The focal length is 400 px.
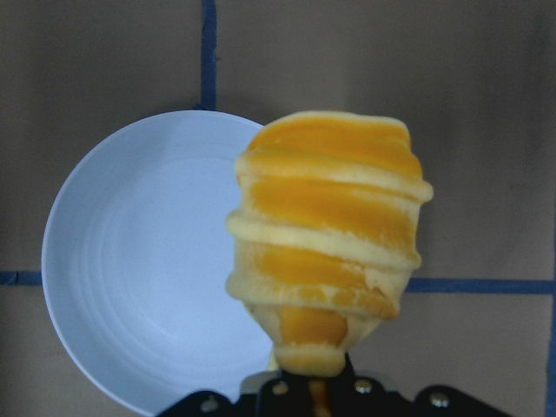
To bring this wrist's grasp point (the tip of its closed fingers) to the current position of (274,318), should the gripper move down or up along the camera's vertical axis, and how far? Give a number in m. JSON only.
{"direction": "up", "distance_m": 0.027}

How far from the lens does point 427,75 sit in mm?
269

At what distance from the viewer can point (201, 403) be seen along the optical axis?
0.10 m

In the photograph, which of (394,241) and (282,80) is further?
(282,80)

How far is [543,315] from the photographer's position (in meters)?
0.28

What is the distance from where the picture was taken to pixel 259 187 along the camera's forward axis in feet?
0.40

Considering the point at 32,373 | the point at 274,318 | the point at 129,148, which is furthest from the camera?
the point at 32,373

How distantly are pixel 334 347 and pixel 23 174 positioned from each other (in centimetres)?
25.9

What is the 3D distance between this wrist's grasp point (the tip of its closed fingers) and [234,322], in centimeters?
12.5

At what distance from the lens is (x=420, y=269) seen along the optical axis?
278 millimetres

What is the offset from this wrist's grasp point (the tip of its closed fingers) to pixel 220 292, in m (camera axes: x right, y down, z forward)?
(-0.052, -0.001, 0.114)

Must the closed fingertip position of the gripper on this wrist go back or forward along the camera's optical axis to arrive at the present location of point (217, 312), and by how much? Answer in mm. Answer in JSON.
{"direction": "forward", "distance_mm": 115}

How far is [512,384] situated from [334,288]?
0.25 meters

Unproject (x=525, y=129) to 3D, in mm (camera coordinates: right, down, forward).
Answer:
(165, -53, 271)

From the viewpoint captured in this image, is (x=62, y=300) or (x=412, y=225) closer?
(x=412, y=225)

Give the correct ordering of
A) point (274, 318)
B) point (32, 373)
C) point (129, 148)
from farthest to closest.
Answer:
point (32, 373) > point (129, 148) > point (274, 318)

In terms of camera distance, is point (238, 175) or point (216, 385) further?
point (216, 385)

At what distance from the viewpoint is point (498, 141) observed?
27.2cm

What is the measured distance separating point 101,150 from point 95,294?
97mm

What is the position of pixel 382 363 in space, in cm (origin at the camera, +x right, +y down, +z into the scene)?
(7.2, 10.8, 28.2)

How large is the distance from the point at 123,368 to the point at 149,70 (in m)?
0.20

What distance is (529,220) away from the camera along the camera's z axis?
0.28m

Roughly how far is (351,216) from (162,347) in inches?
8.30

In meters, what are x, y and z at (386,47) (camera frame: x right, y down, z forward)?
(0.071, -0.107, 0.268)

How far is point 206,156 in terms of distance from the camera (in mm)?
266

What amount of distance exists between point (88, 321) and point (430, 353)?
233 millimetres

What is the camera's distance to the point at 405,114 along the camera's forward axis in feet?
0.89
